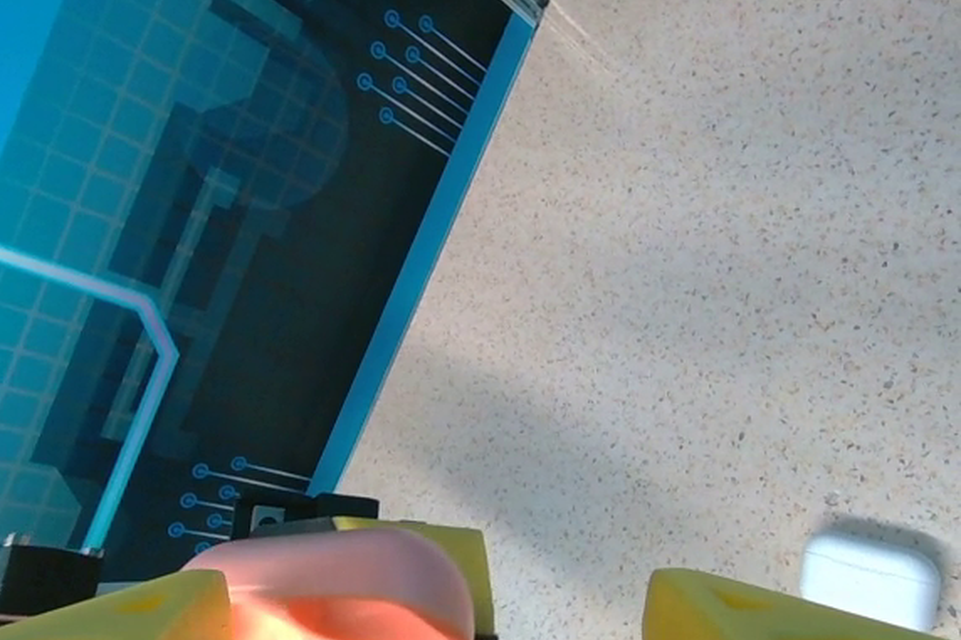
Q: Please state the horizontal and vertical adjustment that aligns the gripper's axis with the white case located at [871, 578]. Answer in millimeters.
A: 220 mm to the right, 171 mm down
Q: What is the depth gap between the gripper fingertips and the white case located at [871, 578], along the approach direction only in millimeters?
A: around 175 mm
